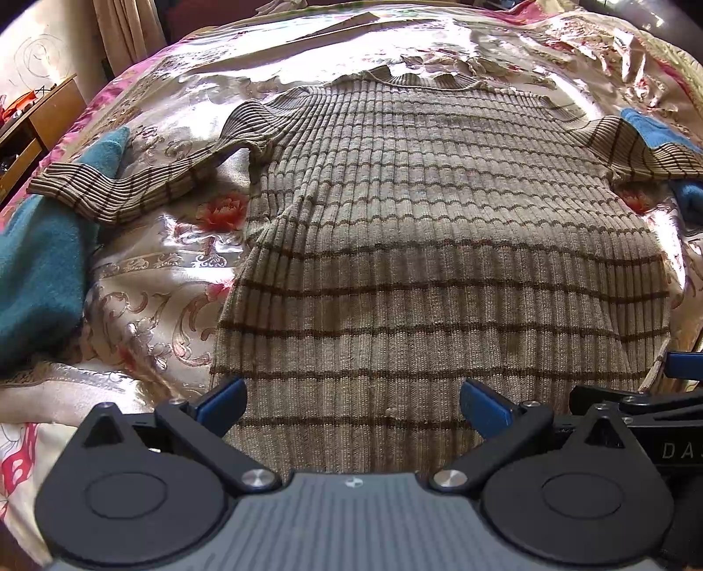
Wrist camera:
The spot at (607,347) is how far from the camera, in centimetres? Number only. 16.2
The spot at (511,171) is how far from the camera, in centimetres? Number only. 25.7
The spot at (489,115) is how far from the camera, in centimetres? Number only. 31.3
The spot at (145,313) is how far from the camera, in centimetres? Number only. 21.0
